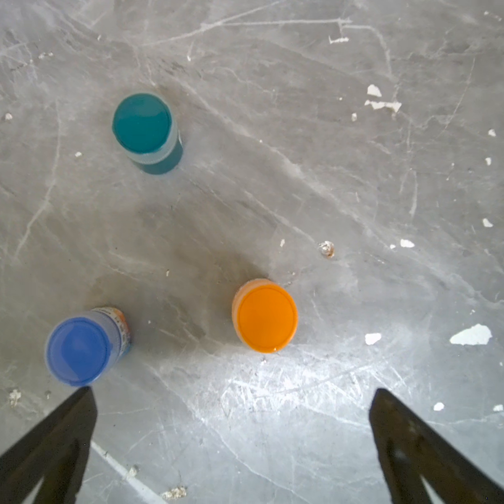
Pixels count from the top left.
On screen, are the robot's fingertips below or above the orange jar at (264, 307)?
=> Below.
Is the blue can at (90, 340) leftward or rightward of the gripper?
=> Left.
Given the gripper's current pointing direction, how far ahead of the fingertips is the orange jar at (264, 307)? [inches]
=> 2 in.
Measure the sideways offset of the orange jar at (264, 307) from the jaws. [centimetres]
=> Right by 2 cm.
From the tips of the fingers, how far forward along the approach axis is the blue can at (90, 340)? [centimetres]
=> 4 cm.
